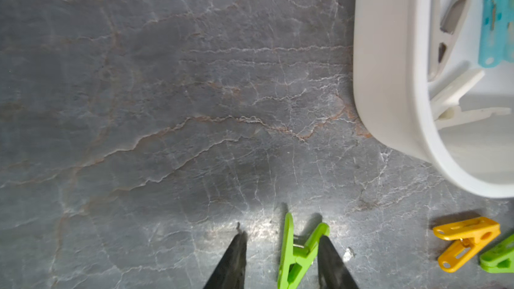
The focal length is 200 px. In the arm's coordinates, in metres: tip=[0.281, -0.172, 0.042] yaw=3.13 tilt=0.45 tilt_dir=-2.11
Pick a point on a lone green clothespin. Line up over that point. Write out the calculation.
Lone green clothespin: at (294, 252)
Spot straight below the gripper: (266, 206)
Offset right in the picture ~ 0.016 m
Offset up in the picture ~ -0.028 m
Picture right, in the arm's axes = (cos(yaw), sin(yaw)) = (cos(3.13), sin(3.13)) = (-1.000, 0.012)
Picture up, in the arm's axes = (-sin(yaw), cos(yaw)) = (-0.012, -1.000)
Move = offset right * picture right + offset up * picture up = 0.016 * (-1.000, 0.012) + (-0.028) * (-0.012, -1.000) = (-0.016, 0.028) m
Target = tip + move = (0.281, -0.172) + (-0.016, 0.028) = (0.265, -0.144) m
Distance to move = sqrt((-0.016)**2 + 0.028**2) = 0.032 m
Lined up to begin with (within 0.02 m)? 0.032 >= 0.02, so no
